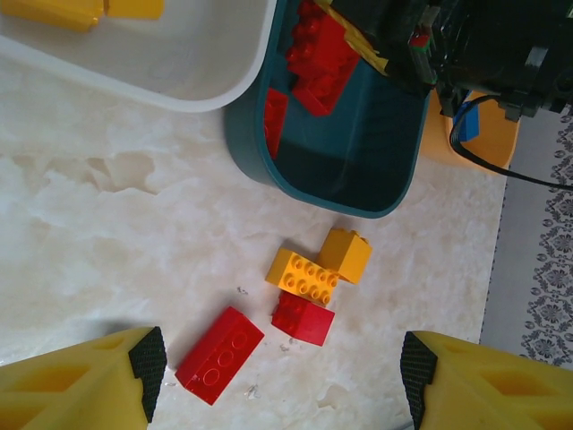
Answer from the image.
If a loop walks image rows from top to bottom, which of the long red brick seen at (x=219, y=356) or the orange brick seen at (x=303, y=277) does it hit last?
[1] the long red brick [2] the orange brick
1
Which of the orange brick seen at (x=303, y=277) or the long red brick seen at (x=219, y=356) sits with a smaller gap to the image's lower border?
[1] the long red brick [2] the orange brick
1
